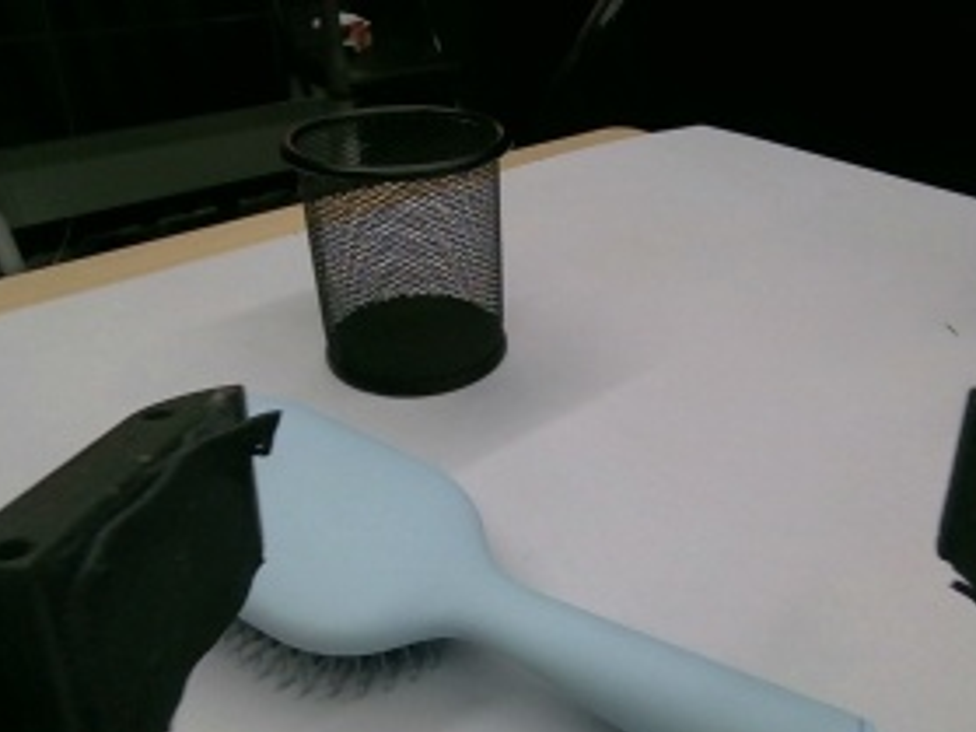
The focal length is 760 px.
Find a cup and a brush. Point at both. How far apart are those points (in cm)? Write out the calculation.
Cup: pixel (407, 246), depth ≈ 28.7 cm
Brush: pixel (407, 562), depth ≈ 20.2 cm
Difference in the image plane ≈ 10.5 cm
Depth difference = 28.7 - 20.2 = 8.5 cm
Distance = √(difference in the image plane² + depth difference²) = √(10.5² + 8.5²) = 13.5 cm
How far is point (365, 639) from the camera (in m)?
0.188
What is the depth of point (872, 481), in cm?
28.8
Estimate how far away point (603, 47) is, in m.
0.937
